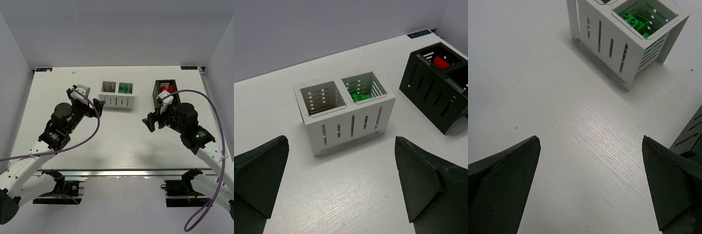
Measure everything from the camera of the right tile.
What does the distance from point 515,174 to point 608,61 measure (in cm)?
31.4

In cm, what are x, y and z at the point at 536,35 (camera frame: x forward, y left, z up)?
(45.5, 11.1, 19.0)

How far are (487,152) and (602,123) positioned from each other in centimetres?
22.0

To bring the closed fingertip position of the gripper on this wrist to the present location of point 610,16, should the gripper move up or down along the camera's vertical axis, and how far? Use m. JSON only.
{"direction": "up", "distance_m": 0.174}

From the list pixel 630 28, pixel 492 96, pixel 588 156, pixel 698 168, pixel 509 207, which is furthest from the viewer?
pixel 492 96

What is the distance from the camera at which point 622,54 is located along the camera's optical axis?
12.72 inches

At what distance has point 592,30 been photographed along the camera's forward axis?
13.88 inches

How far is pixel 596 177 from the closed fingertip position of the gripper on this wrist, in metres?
0.208

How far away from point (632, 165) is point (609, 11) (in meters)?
0.263

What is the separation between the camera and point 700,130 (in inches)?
9.41

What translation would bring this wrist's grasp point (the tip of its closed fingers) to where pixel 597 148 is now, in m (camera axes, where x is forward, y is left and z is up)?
(0.206, -0.019, -0.040)

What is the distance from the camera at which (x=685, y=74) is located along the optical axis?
400 millimetres

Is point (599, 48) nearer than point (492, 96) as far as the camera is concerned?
Yes

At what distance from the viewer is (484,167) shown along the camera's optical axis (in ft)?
0.288

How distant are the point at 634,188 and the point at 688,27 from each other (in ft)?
1.307

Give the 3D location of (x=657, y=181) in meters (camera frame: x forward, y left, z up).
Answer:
(0.109, -0.043, -0.038)

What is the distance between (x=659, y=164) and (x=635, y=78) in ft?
1.054

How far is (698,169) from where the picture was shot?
8.2 cm

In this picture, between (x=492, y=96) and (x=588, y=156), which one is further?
(x=492, y=96)

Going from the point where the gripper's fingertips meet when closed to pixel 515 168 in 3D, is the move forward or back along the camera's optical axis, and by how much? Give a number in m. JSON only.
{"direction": "back", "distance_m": 0.039}

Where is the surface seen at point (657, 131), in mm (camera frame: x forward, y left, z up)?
(360, -141, -28)

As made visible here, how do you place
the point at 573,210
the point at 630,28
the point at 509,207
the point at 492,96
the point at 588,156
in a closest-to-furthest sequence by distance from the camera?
the point at 509,207 < the point at 630,28 < the point at 573,210 < the point at 588,156 < the point at 492,96

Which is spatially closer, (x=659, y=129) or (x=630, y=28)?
(x=630, y=28)

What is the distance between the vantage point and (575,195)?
1.077 feet

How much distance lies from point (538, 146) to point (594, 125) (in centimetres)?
22.4

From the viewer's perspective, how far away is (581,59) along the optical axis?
0.425 m

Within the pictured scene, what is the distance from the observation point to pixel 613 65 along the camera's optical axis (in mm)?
370
